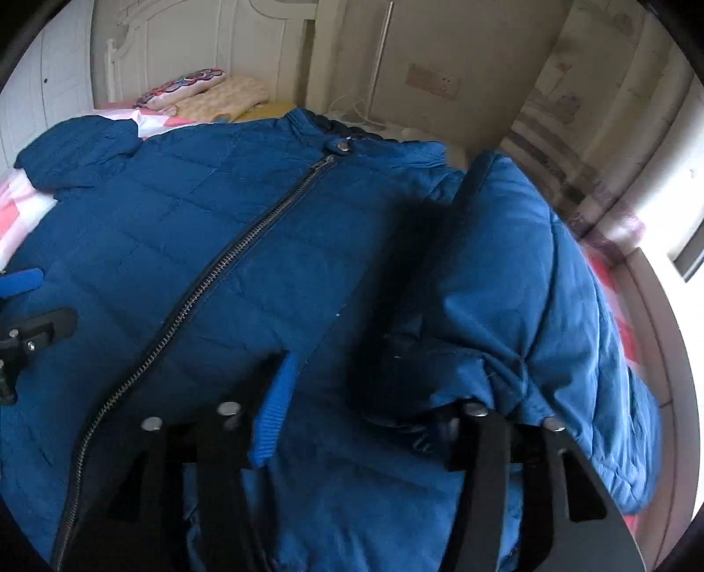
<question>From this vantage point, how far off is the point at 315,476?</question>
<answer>approximately 9.1 cm</answer>
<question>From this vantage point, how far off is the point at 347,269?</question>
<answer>approximately 15.5 cm</answer>
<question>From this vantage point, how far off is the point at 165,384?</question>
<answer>approximately 10.0 cm</answer>
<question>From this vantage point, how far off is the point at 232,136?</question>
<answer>approximately 23.6 cm</answer>
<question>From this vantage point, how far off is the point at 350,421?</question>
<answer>approximately 11.0 cm</answer>
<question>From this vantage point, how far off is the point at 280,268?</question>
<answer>approximately 14.8 cm</answer>
